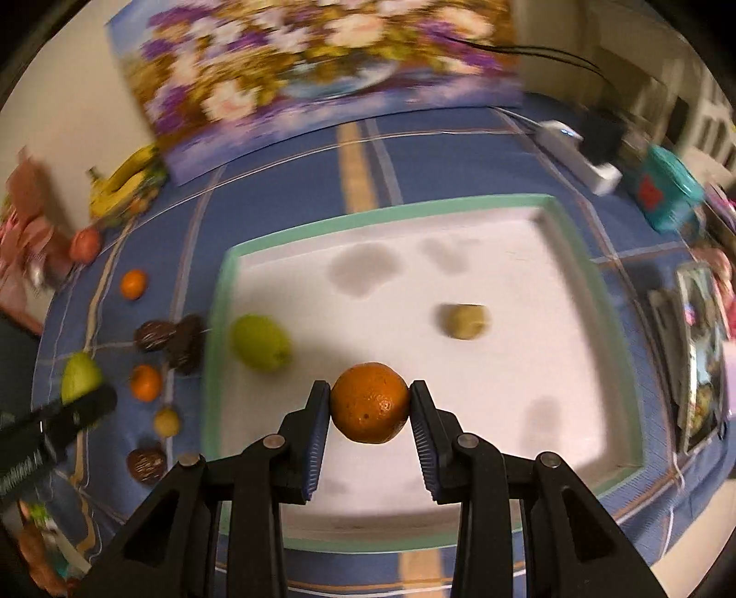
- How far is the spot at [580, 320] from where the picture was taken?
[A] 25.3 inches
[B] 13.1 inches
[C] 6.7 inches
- C
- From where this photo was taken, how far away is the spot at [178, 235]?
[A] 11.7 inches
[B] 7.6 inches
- A
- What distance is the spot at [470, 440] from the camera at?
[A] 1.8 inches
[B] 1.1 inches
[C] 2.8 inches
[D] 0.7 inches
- C
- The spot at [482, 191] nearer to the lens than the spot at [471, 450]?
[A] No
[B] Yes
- A
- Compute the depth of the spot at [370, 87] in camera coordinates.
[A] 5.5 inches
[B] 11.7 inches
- B
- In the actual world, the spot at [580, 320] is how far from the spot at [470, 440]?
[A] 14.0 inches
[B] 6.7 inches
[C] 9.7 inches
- B
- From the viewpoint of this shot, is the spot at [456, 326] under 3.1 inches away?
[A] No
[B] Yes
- A
